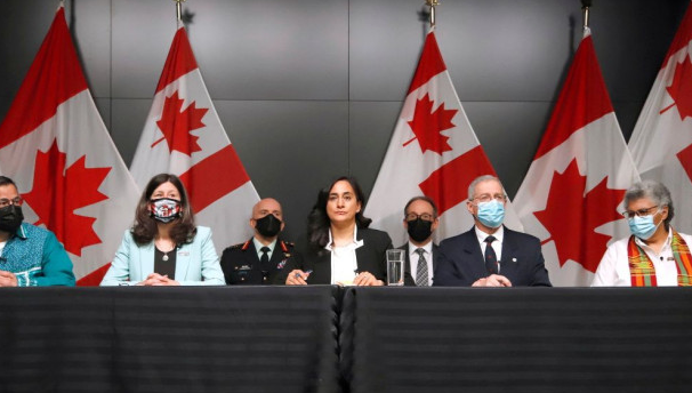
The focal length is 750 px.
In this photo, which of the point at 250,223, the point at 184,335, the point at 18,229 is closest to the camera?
the point at 184,335

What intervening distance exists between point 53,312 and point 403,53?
3.03 m

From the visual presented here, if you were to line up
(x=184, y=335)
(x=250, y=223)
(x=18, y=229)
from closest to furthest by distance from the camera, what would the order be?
1. (x=184, y=335)
2. (x=18, y=229)
3. (x=250, y=223)

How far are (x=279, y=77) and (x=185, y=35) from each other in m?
0.60

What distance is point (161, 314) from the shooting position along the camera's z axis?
2035 millimetres

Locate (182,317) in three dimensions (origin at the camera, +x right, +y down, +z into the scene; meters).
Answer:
(-0.45, 0.33, 2.03)

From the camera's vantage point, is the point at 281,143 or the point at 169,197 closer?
the point at 169,197

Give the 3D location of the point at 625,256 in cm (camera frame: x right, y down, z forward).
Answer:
(109, 23, 296)

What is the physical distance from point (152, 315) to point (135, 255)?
978 mm

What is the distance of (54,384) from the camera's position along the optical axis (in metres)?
2.03

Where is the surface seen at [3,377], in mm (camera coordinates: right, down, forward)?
(-939, 497, 2036)

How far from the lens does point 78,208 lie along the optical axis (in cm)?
405

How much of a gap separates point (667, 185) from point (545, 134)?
0.71m

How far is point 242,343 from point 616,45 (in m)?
3.50

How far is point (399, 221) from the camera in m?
4.23

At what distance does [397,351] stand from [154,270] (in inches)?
51.1

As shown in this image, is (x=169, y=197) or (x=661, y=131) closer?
(x=169, y=197)

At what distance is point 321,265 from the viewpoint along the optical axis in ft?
10.3

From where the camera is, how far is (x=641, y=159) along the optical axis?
4.26 metres

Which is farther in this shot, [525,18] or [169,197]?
[525,18]

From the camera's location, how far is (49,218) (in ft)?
13.3

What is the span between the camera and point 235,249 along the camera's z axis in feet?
12.7

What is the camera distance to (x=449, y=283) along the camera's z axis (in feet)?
9.56
